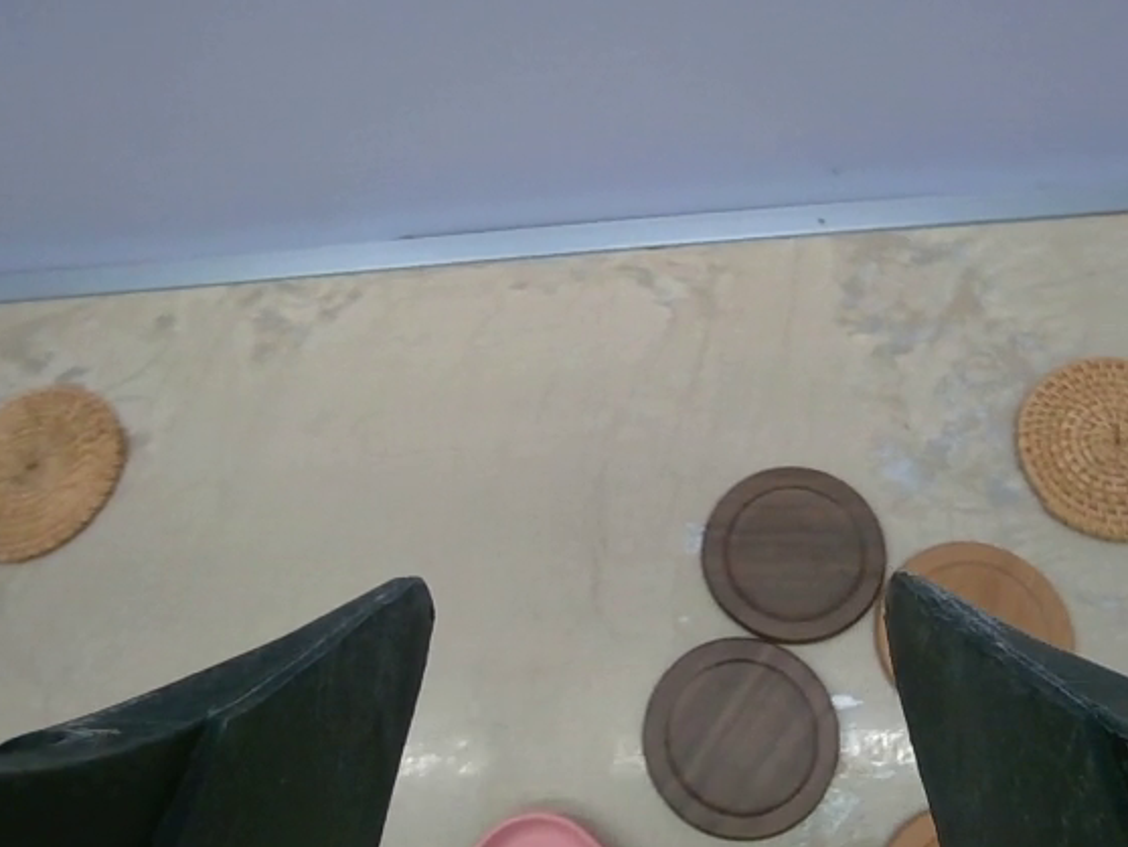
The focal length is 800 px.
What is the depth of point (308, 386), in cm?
45.9
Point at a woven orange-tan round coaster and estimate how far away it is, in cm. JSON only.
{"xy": [1120, 454], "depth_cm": 39.7}
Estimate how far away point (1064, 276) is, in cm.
44.1
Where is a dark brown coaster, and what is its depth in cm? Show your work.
Location: (742, 728)
Opposite edges: (741, 639), (741, 839)
Apparent span = 839 - 639 = 200 px
True span ≈ 8.9 cm
Distance = focal length * true span / apparent span = 800 * 8.9 / 200 = 35.6 cm
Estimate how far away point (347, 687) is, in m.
0.112
